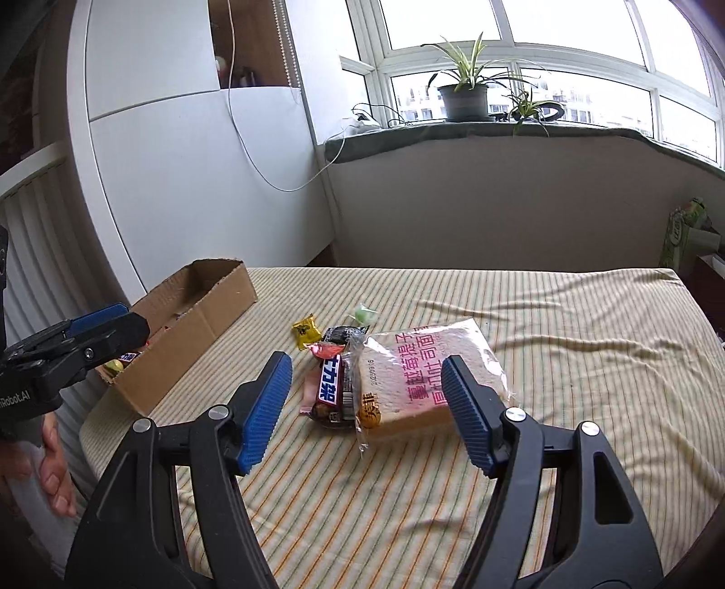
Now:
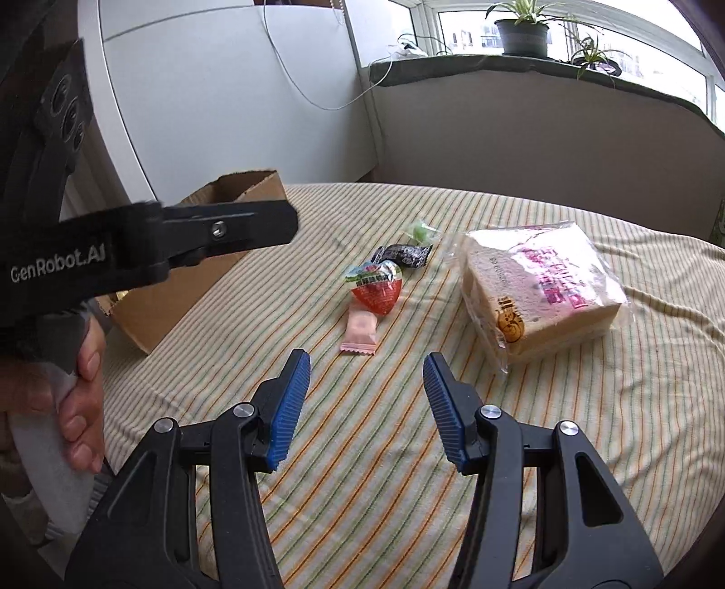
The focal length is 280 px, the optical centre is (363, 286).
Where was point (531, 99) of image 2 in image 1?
[472, 163]
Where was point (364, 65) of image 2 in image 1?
[319, 142]
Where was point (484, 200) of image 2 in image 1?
[417, 277]
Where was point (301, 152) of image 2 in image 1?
[264, 233]
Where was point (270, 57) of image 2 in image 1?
[234, 143]
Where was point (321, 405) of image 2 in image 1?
[287, 451]
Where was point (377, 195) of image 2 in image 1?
[328, 279]
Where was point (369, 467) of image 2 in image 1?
[323, 493]
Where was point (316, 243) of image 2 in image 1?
[277, 327]
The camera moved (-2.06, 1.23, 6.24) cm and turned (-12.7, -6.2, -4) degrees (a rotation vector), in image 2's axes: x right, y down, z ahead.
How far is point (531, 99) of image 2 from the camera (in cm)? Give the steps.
In image 1: (472, 163)
Lens distortion: too large to triangulate
Depth by eye ≈ 44.1 cm
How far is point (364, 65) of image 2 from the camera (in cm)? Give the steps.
In image 1: (319, 142)
Lens distortion: too large to triangulate
Depth by eye ≈ 59.9 cm
